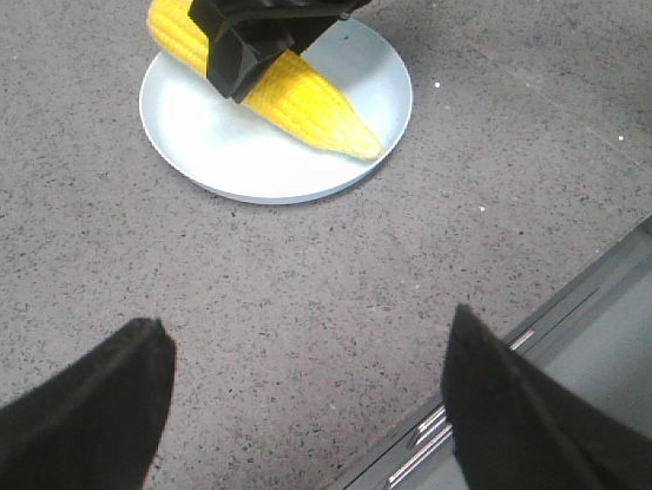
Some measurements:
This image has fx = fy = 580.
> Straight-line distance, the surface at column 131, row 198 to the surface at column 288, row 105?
About 115 mm
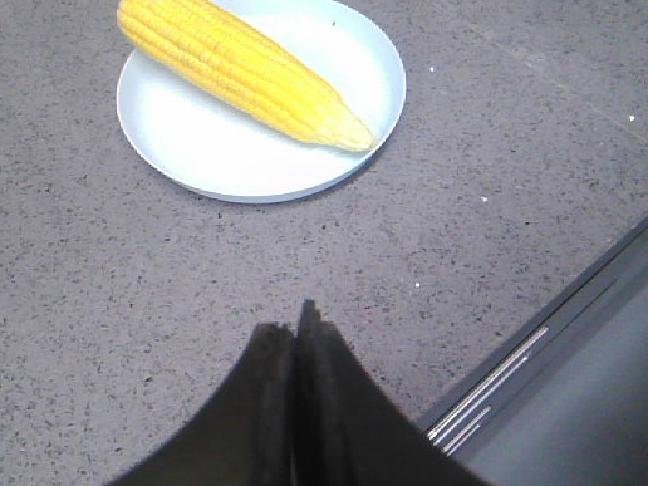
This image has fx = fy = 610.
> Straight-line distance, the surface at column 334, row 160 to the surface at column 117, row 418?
About 188 mm
